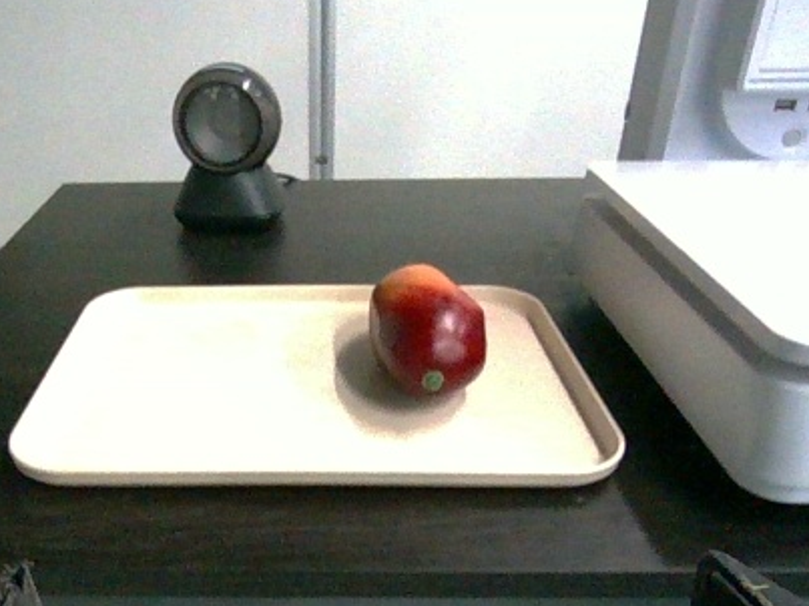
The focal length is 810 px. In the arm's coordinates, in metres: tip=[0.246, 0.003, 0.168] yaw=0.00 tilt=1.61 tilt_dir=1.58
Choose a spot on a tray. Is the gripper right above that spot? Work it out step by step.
Tray: pixel (187, 384)
Spot straight below the gripper: below the image
Gap right in the image ≈ -0.070 m
Gap up in the image ≈ 0.345 m
Image right, in the arm's axes = (cos(yaw), sin(yaw)) = (cos(0.00), sin(0.00)) = (1.000, 0.000)
Image up, in the arm's axes = (-sin(yaw), cos(yaw)) = (0.000, 1.000)
Move = gap right · image right + gap up · image up = -0.070 · (1.000, 0.000) + 0.345 · (0.000, 1.000) = (-0.070, 0.345) m
Target = tip + move = (0.246, 0.003) + (-0.070, 0.345) = (0.176, 0.348) m
Distance to move = √((-0.070)² + 0.345²) = 0.352 m
Lined up (within 0.02 m)? 0.352 ≥ 0.02, so no
